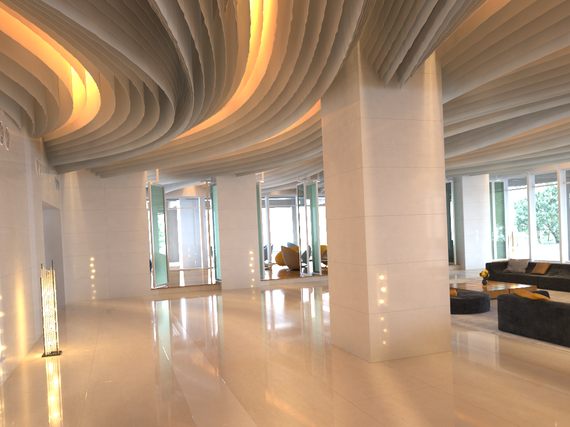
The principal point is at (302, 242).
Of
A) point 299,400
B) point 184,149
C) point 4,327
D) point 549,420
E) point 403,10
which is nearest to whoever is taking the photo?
point 549,420

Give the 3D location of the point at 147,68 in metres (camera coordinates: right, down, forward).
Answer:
(-1.67, -1.88, 5.36)

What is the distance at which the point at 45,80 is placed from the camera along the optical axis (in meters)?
6.69

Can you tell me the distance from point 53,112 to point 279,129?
164 inches

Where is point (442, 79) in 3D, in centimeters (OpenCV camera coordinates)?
(197, -229, 694)

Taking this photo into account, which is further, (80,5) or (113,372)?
(113,372)

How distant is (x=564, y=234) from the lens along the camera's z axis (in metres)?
17.4

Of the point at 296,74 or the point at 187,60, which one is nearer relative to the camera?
the point at 187,60

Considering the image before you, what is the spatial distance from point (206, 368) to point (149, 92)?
4.89 m

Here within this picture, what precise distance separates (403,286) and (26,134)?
7.05 metres

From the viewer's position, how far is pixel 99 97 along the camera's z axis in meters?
8.04

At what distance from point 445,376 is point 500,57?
378 cm

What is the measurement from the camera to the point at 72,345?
26.8ft

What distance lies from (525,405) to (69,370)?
5556 millimetres

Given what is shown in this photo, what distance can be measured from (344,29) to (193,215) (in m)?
18.4

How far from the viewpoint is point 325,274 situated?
55.2 feet

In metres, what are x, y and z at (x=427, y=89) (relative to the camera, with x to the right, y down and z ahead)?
(1.67, -2.03, 6.58)

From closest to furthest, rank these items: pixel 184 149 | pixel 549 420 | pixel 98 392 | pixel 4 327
pixel 549 420 → pixel 98 392 → pixel 4 327 → pixel 184 149

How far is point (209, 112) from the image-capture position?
8.26 m

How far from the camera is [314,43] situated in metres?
5.28

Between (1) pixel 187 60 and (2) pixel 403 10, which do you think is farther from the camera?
(1) pixel 187 60

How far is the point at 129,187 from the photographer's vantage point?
1459cm

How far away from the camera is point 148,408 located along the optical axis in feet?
16.4
